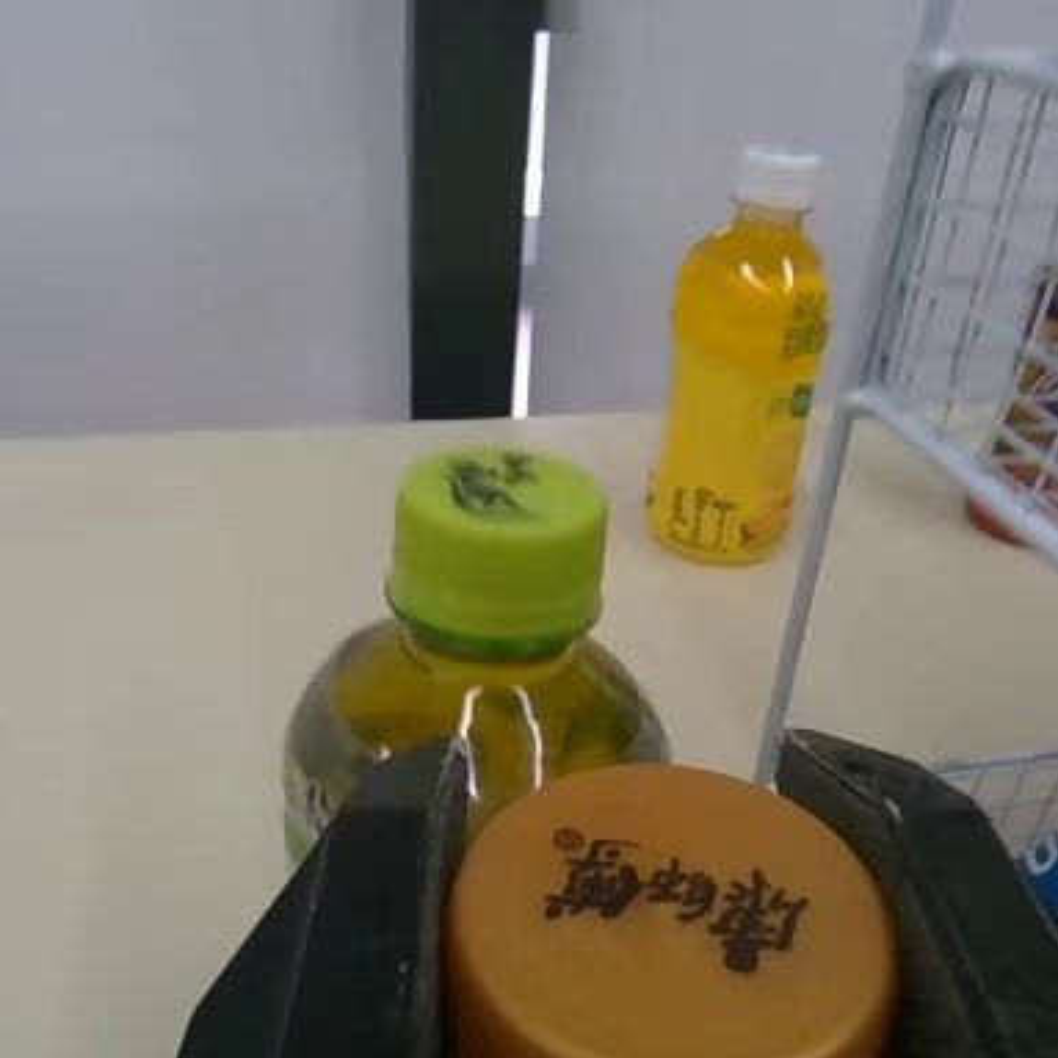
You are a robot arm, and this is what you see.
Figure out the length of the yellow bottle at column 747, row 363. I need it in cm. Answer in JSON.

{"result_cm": 15.8}

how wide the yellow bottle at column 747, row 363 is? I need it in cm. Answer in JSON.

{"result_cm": 5.9}

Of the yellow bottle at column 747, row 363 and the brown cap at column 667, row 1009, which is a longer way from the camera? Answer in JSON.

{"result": "yellow bottle"}

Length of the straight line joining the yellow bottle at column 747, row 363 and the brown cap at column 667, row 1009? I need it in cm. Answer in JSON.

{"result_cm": 38.4}

